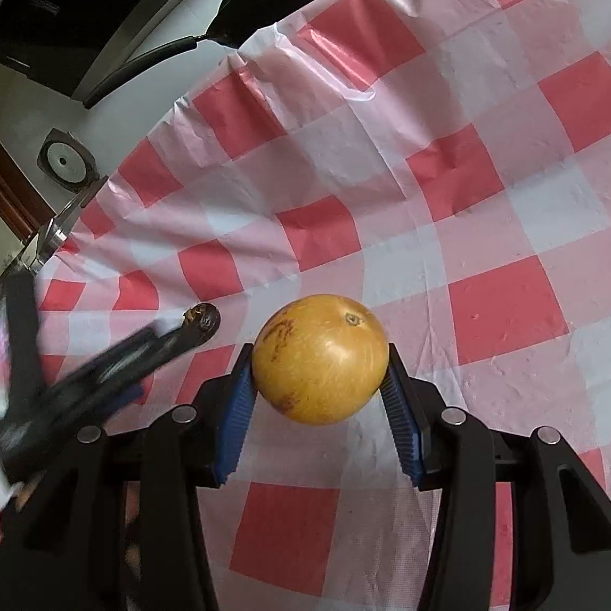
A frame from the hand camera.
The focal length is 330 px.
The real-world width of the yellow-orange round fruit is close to 43 millimetres.
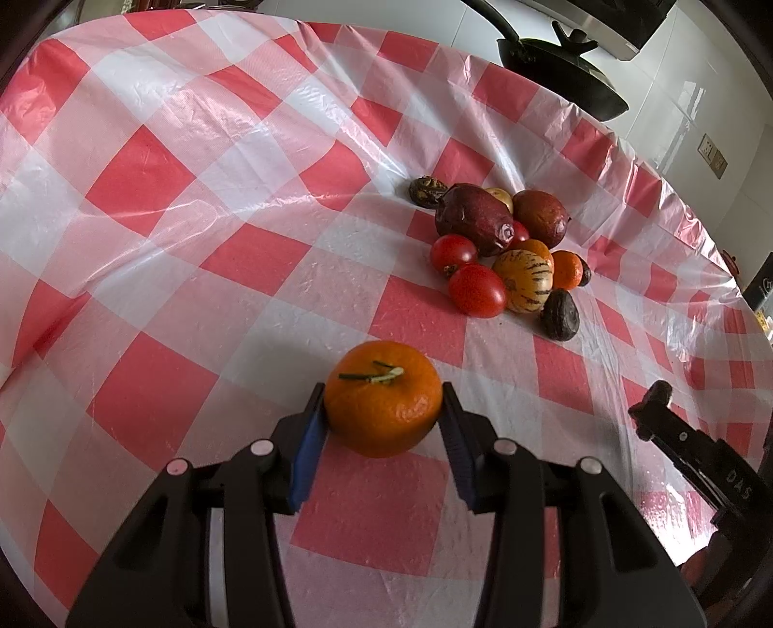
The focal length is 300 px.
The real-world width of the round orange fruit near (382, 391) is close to 42 millimetres.
